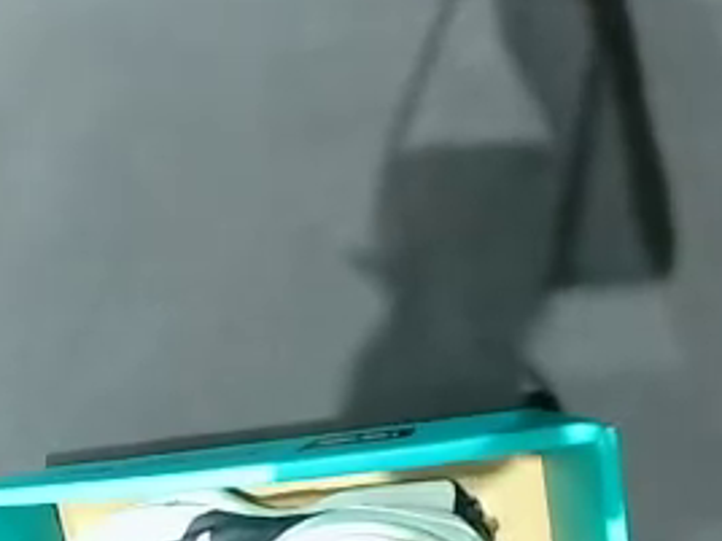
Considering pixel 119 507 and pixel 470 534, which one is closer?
pixel 470 534

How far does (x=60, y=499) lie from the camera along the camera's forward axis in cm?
22.6

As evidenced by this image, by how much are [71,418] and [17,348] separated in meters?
0.080

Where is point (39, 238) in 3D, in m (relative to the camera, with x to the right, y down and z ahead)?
(-0.265, -0.039, 0.413)

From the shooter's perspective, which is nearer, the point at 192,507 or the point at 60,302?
the point at 192,507

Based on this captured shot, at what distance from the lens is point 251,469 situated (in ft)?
0.708

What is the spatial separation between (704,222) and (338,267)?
0.828 feet

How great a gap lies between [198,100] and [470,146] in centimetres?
20.7

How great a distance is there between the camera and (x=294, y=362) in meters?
0.362

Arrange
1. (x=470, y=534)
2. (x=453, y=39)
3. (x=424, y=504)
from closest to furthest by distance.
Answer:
1. (x=470, y=534)
2. (x=424, y=504)
3. (x=453, y=39)

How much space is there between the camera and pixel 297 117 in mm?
398

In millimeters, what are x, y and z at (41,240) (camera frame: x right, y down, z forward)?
(-261, -37, 412)

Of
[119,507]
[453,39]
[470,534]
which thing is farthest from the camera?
[453,39]

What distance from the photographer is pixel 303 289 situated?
1.217 ft

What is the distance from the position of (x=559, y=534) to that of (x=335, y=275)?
0.696ft

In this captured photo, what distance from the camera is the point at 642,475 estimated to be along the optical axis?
316 millimetres

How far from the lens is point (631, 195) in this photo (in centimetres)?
35.5

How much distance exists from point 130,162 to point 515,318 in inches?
12.08

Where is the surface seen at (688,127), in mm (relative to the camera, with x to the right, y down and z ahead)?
(229, -116, 361)

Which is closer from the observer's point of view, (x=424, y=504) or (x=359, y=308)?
(x=424, y=504)

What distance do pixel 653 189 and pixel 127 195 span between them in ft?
1.235

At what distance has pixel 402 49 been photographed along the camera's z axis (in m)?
0.399

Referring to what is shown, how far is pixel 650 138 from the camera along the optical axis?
1.189ft
